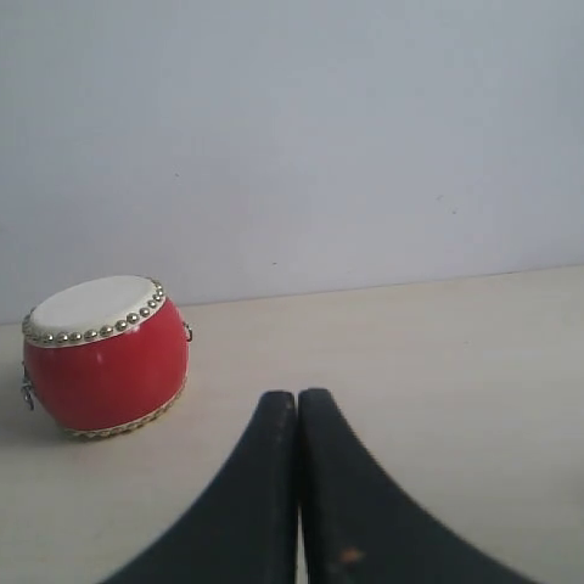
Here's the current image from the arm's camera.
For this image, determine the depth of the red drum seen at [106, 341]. Its depth is about 47 centimeters.
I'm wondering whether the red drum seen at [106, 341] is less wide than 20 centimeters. Yep.
